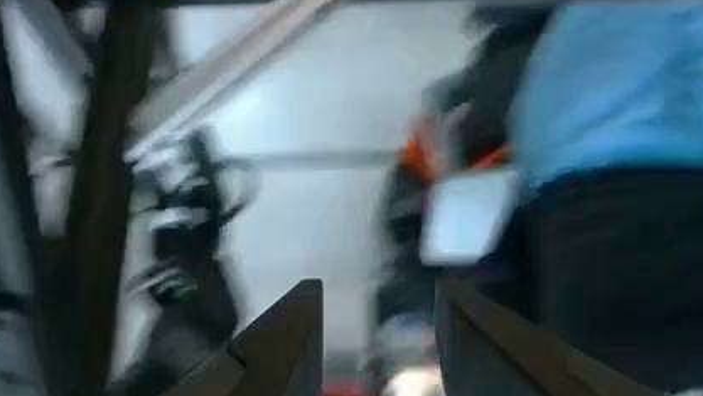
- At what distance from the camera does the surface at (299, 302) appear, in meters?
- About 0.089 m.
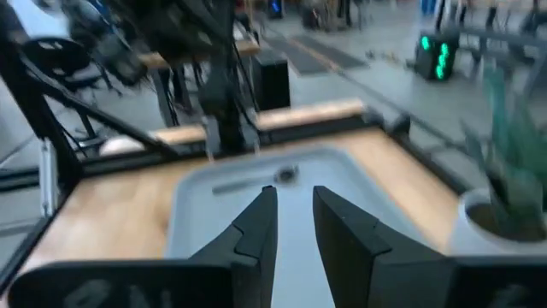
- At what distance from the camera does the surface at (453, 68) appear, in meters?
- About 3.452 m.
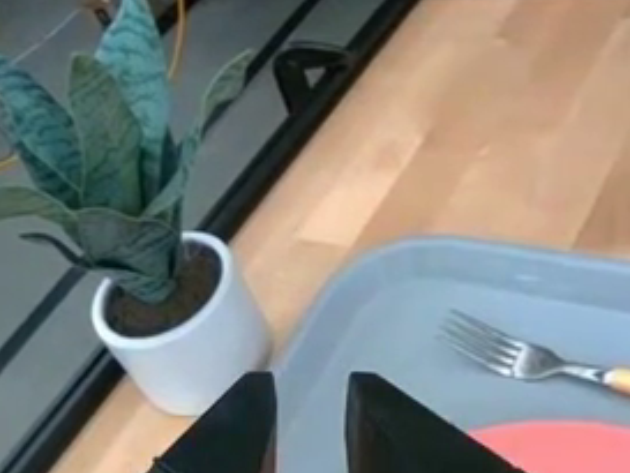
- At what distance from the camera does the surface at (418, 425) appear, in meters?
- About 0.087 m.
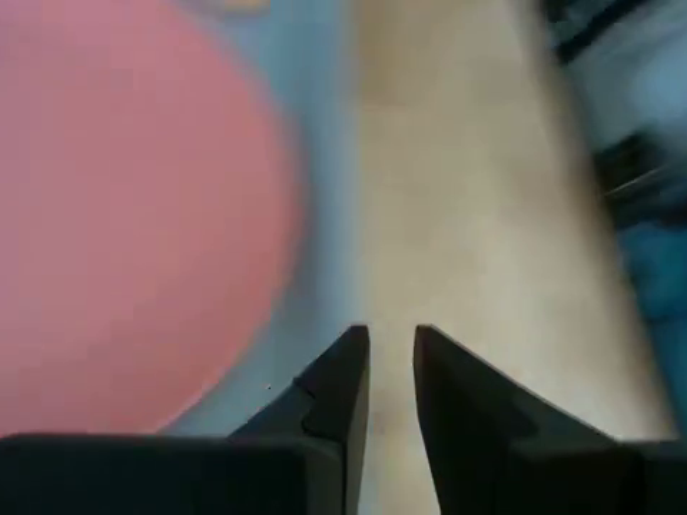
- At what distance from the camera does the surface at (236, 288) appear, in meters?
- About 0.178 m.
